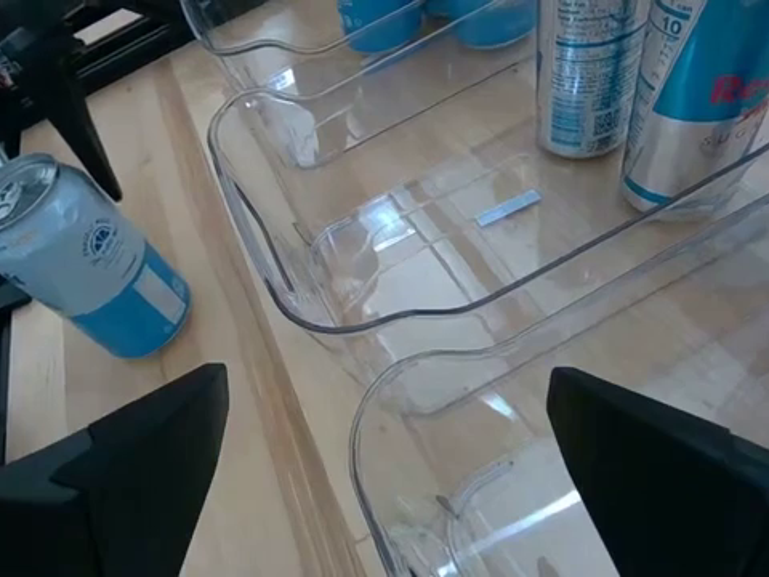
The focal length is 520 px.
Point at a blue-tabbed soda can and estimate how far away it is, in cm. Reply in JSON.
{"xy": [48, 231], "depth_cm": 25.4}
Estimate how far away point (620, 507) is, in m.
0.083
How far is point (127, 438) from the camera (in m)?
0.070
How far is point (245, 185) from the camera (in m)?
0.398
